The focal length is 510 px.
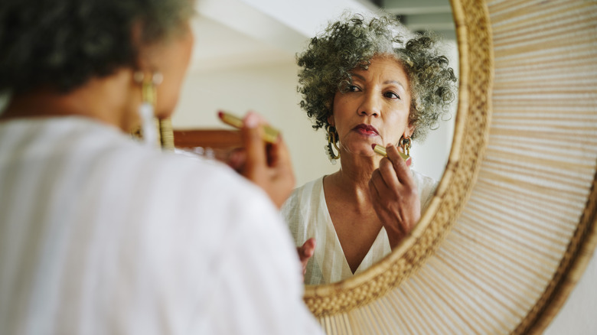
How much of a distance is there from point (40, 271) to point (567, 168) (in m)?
0.52

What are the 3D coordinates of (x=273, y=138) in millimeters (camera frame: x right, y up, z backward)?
(-23, 27, -475)

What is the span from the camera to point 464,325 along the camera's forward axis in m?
0.59

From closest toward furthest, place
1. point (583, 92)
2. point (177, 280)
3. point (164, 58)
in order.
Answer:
point (177, 280) < point (164, 58) < point (583, 92)

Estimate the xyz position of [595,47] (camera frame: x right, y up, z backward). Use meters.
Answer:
(0.32, 0.13, -0.55)

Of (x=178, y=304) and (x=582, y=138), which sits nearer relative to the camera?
(x=178, y=304)

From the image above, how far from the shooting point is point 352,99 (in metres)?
0.58

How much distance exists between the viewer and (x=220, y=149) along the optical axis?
21.6 inches

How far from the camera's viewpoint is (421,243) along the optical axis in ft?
1.88

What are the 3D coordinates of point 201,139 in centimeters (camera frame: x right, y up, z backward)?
(-11, 3, -57)

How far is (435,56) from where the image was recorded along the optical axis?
568 mm

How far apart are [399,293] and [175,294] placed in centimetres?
34

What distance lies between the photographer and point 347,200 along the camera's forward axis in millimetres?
597

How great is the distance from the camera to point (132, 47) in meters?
0.37

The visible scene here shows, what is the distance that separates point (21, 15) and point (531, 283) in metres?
0.56

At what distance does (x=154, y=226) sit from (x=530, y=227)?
0.43 meters

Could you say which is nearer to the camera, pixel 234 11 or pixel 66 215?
pixel 66 215

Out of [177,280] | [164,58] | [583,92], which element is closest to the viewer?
[177,280]

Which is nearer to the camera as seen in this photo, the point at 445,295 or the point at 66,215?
the point at 66,215

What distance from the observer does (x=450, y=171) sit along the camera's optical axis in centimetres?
56

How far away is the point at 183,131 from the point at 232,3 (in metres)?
0.15

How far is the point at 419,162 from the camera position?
0.57 meters
